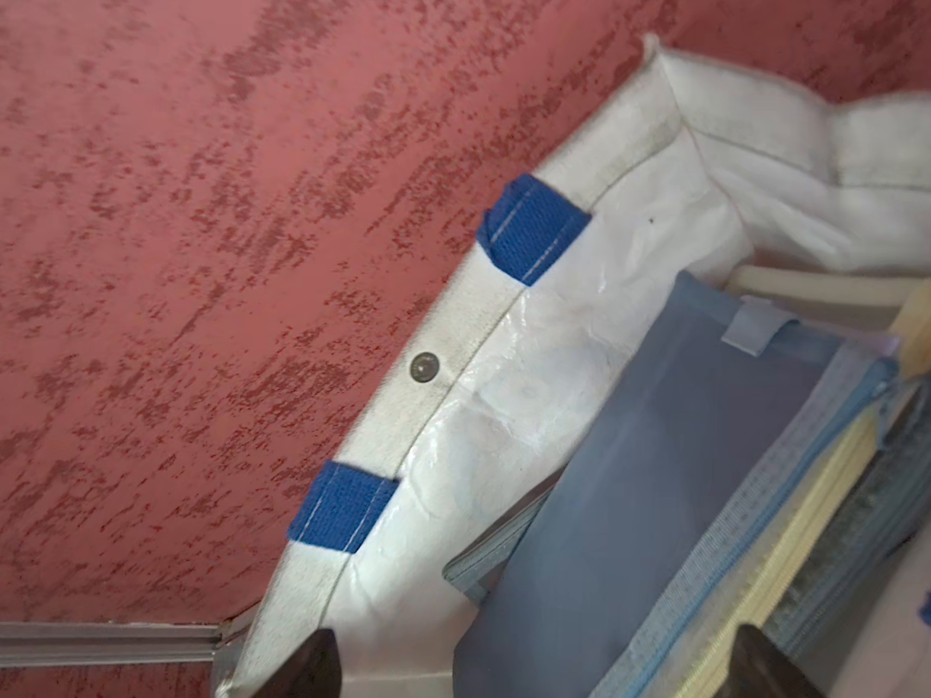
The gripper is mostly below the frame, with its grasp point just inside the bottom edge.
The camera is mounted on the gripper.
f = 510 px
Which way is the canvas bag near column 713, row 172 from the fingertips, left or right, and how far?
Right 7.6 cm
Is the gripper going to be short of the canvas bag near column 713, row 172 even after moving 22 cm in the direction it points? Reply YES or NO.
NO
